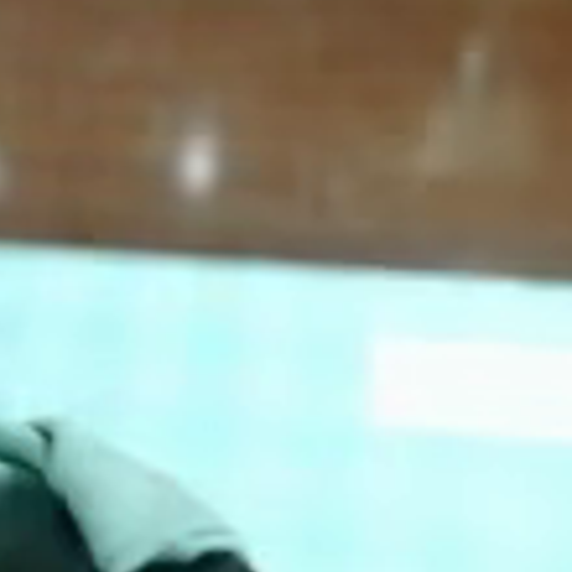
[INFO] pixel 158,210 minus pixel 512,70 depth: -0.146 m
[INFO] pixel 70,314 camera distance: 0.863 m
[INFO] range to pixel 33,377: 0.825 m
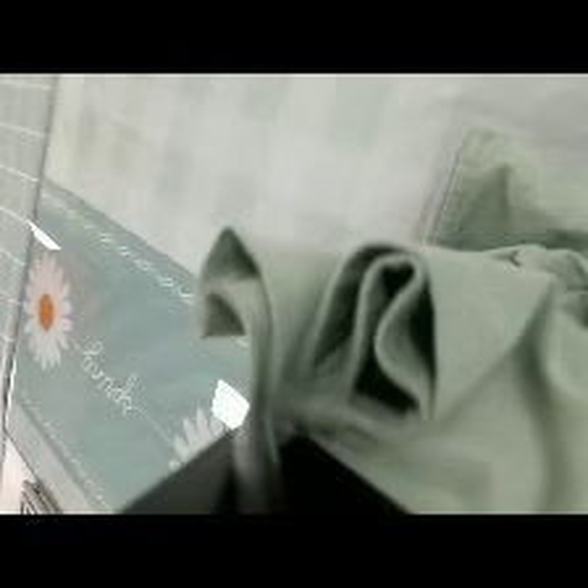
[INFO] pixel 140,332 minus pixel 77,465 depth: -0.116 m
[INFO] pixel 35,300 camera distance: 0.690 m
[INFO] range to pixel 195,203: 0.441 m
